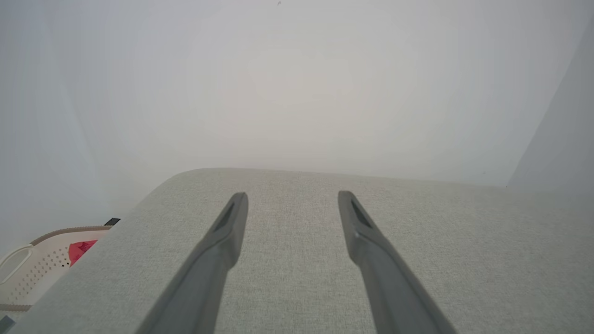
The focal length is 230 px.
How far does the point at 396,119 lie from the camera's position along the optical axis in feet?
2.11

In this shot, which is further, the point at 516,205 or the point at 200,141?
the point at 200,141

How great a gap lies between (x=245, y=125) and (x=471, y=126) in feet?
2.16

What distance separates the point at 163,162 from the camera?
73.5cm

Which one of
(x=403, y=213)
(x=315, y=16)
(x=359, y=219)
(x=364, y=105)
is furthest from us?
(x=364, y=105)

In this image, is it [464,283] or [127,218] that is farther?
[127,218]

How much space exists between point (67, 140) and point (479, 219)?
105.2 cm

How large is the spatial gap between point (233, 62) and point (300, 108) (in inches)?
8.39

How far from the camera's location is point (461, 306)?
232mm

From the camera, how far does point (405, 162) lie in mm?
705

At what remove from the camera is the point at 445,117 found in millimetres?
635

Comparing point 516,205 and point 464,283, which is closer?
point 464,283

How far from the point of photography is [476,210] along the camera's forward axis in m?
0.38

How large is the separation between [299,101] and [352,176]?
0.27 meters

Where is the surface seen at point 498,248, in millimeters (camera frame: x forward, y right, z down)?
(303, 279, 99)

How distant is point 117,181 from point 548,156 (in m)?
1.44

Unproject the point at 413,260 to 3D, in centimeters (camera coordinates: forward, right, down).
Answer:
(28.1, 14.6, 10.4)

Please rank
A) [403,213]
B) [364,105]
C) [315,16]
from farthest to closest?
1. [364,105]
2. [315,16]
3. [403,213]

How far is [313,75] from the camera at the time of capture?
594 mm

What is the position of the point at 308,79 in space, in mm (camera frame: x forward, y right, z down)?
(599, 30, -262)

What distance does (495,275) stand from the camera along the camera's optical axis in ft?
0.87

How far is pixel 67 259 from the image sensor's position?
62.6cm

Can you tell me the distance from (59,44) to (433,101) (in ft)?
3.40
